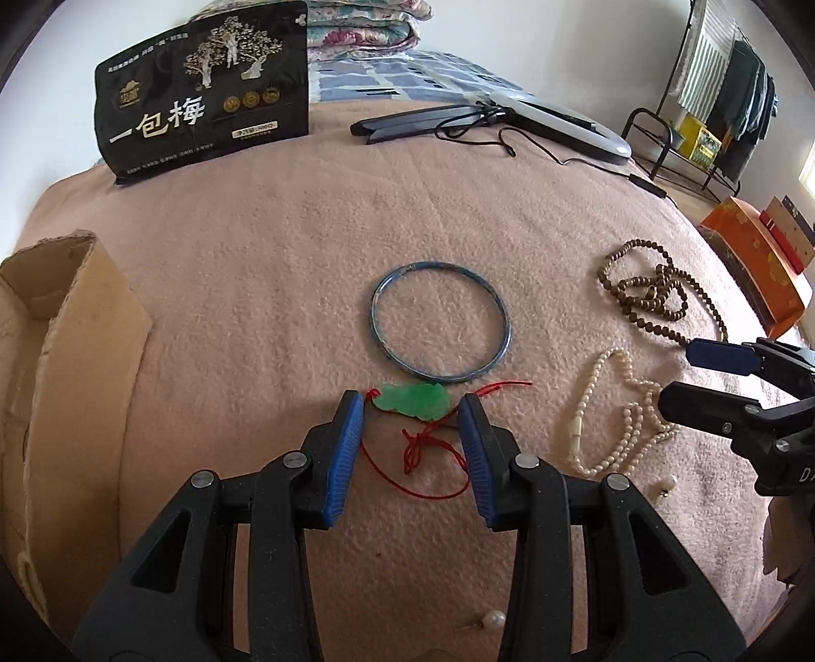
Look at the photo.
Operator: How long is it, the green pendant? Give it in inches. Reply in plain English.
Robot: 1.2 inches.
